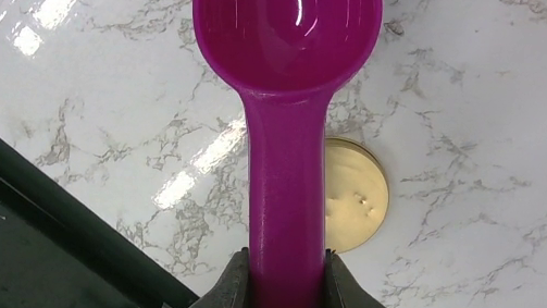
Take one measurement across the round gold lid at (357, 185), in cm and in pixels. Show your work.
True span: about 7.3 cm
Endpoints: (357, 144), (357, 246)
Span in pixels = 246 - 144 = 102 px
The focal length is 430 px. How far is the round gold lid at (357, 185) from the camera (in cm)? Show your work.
Distance = focal length * true span / span in pixels = 430 * 7.3 / 102 = 30.8 cm
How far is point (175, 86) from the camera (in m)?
0.261
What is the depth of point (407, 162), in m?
0.287
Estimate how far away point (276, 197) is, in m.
0.119
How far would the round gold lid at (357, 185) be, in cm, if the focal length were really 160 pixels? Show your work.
Distance = focal length * true span / span in pixels = 160 * 7.3 / 102 = 11.5 cm
